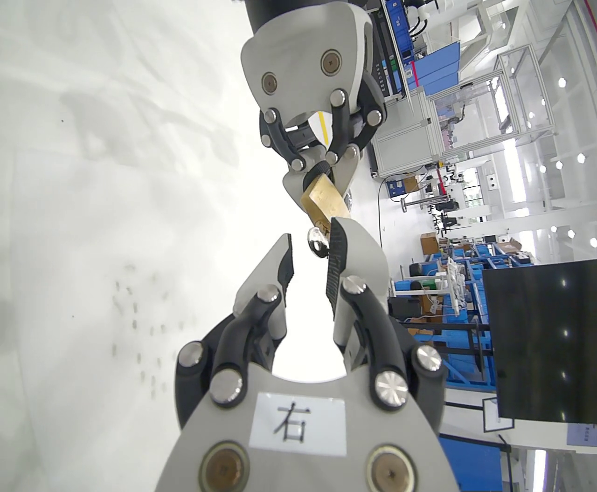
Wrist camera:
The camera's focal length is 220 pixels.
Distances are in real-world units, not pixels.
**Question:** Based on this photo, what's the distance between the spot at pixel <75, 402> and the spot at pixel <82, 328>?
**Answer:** 5.5 cm

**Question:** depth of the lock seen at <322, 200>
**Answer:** 13.9 cm

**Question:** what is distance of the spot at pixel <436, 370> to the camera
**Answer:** 6.1 cm

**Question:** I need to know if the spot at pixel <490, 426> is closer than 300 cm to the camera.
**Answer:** yep

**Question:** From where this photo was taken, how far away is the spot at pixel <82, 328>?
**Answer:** 16.2 cm

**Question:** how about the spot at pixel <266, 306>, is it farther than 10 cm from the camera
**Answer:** nope

